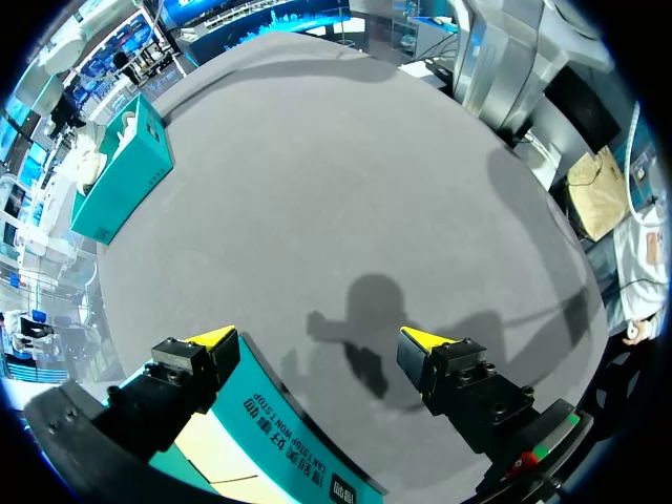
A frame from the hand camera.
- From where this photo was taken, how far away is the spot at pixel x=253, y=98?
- 42.5 cm
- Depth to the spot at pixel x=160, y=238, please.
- 34.7 cm
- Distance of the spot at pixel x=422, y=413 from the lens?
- 22.6 cm
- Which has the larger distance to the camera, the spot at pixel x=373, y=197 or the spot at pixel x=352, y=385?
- The spot at pixel x=373, y=197
